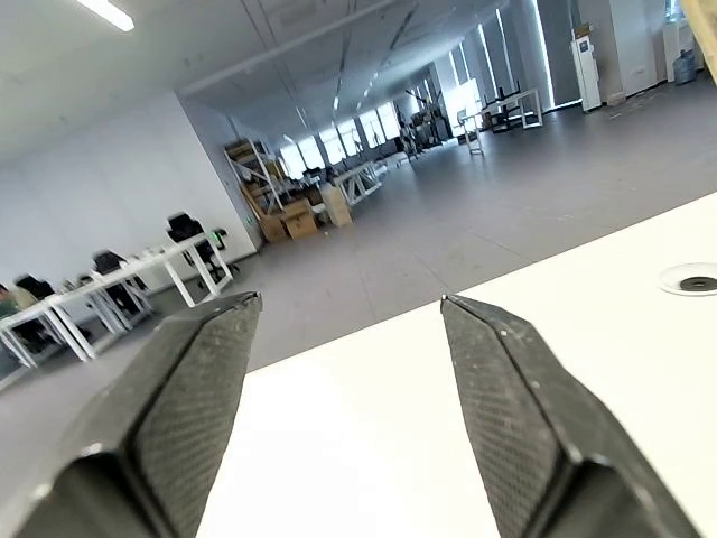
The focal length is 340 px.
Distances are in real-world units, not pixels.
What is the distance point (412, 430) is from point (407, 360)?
3.58 inches

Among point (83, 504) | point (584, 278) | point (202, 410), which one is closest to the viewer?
point (83, 504)

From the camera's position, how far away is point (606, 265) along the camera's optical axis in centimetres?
37.4

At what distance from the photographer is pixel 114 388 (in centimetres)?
5.6

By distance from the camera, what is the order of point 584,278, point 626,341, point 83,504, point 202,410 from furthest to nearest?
point 584,278 → point 626,341 → point 202,410 → point 83,504

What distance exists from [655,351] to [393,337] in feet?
0.76

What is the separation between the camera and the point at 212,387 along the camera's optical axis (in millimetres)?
71

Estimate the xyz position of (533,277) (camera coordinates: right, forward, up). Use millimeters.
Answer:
(209, 404, 11)

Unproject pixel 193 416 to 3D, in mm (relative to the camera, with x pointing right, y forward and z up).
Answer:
(-31, 64, -25)

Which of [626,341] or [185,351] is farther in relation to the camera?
[626,341]

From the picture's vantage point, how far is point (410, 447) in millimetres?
256

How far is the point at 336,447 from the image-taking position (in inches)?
11.14

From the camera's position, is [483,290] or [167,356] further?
[483,290]

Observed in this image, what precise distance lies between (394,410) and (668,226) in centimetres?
38.5

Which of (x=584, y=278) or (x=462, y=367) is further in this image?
(x=584, y=278)

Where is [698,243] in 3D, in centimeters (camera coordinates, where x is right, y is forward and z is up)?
(34.9, 34.5, 4.3)

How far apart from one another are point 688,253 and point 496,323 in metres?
0.40

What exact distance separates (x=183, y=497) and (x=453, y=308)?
7.2 centimetres

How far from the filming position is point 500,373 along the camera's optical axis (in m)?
0.07

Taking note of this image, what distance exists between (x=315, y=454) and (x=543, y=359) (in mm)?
266

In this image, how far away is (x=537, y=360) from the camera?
62 mm

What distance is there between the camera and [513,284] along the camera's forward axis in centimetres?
40.7

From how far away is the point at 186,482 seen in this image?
62 mm
